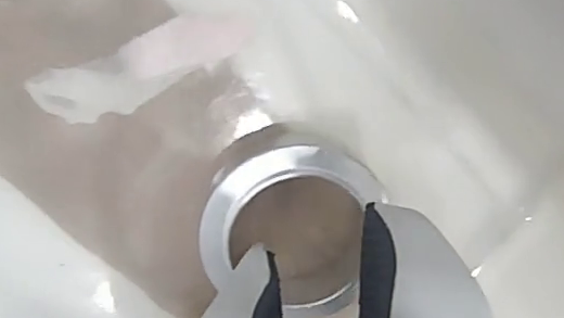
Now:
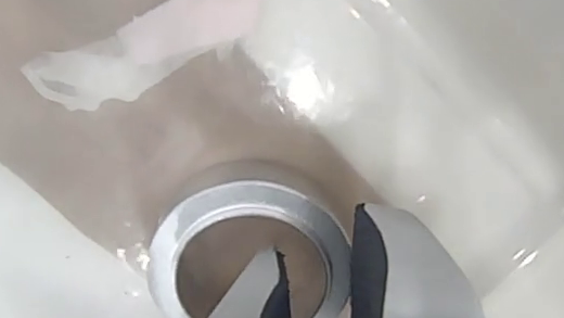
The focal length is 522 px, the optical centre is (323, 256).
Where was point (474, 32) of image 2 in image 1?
[437, 51]
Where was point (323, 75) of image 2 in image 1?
[303, 90]
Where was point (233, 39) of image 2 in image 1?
[223, 58]
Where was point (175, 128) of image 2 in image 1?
[168, 139]
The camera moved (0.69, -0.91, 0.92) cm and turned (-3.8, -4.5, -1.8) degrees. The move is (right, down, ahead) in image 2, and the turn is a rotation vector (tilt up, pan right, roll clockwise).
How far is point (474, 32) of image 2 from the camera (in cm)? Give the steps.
In image 1: (437, 51)
Lens distortion: small
Corrected for the turn = (437, 51) rotated by (3.8, 4.5, 1.8) degrees = (492, 10)
Disparity in y = 10 - 32 = -22 px
Pixels from centre = 10 - 256 = -246 px
Depth = (focal length * move down - pixels from centre * move ahead) / disparity = (522 * (-0.91) - (-246) * 0.92) / (-22) = (-475.02 - (-226.32)) / (-22) = -248.7 / (-22) = 11.3 cm
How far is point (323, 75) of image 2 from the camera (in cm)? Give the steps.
In image 1: (303, 90)
Lens distortion: small
Corrected for the turn = (303, 90) rotated by (3.8, 4.5, 1.8) degrees = (350, 51)
Disparity in x = 350 - 323 = 27 px
Pixels from centre = 350 - 323 = 27 px
Depth = (focal length * move right - pixels from centre * move ahead) / disparity = (522 * 0.69 - 27 * 0.92) / 27 = (360.18 - 24.84) / 27 = 335.34 / 27 = 12.4 cm
